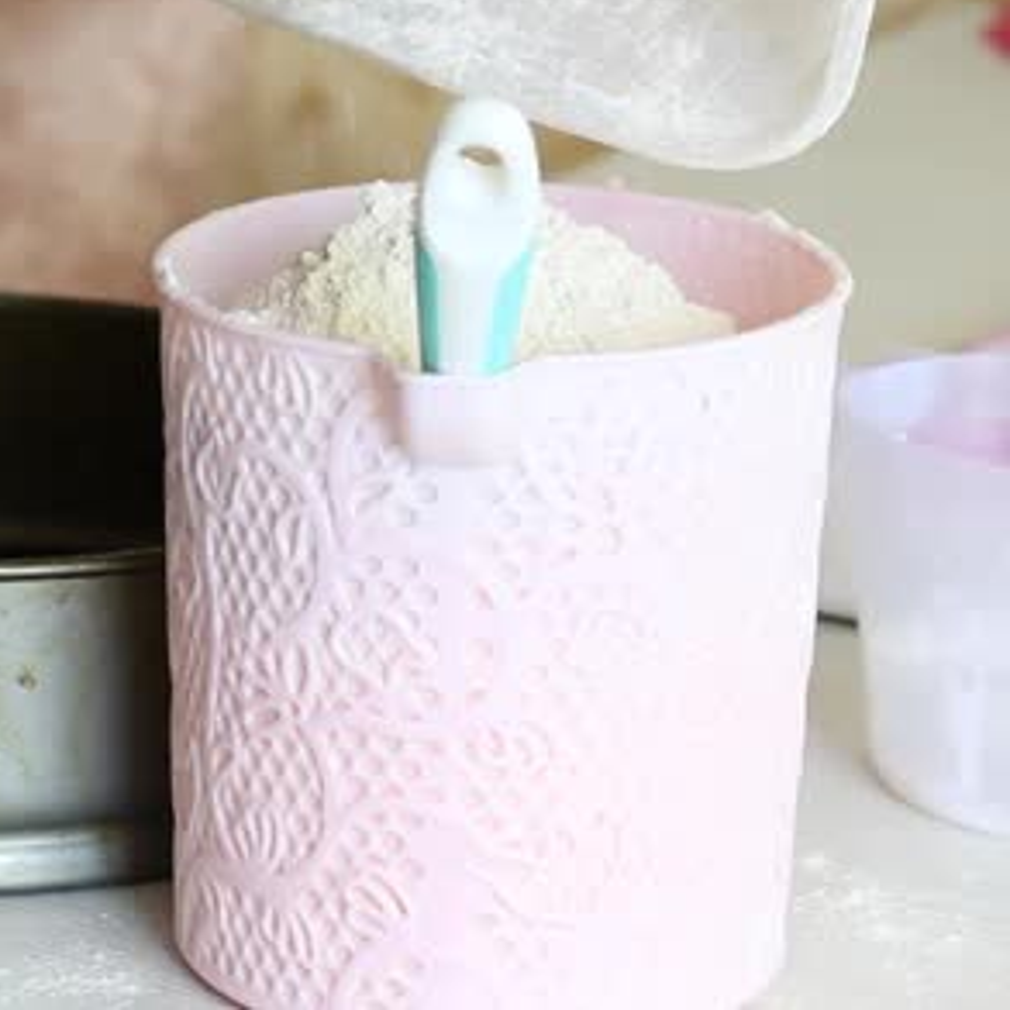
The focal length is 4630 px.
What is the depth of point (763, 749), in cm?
96.8
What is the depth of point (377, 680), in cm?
94.3
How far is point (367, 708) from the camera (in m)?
0.946
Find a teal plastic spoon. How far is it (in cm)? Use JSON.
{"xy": [477, 239], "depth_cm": 90.8}
